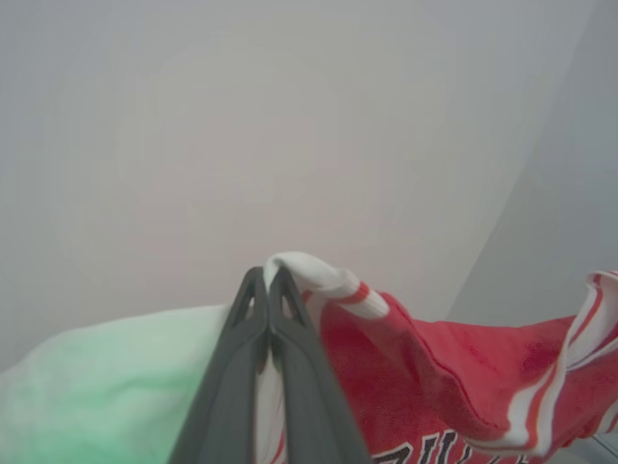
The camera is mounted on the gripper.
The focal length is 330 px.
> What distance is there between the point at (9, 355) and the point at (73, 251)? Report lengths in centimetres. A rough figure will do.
About 13 centimetres apart.
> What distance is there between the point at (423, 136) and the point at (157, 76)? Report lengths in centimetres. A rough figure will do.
About 28 centimetres apart.
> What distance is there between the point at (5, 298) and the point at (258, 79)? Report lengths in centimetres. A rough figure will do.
About 31 centimetres apart.
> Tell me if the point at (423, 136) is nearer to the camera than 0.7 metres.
Yes.
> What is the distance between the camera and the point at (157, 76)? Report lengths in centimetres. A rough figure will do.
Somewhere near 26 centimetres.
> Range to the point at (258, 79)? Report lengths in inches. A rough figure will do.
About 11 inches.
